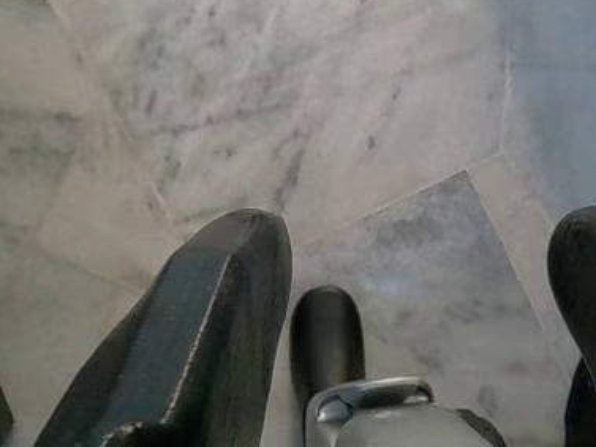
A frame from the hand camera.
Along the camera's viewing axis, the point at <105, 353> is 2.8 inches out.
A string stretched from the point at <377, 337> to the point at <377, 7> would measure 13.3 inches.
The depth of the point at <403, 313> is 25.6 inches.
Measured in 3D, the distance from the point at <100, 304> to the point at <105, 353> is 24.3 inches.
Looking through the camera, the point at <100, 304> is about 26.1 inches away.
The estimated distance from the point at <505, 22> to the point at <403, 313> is 12.7 inches.
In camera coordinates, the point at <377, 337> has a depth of 25.6 inches.
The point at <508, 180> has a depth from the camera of 25.5 inches.
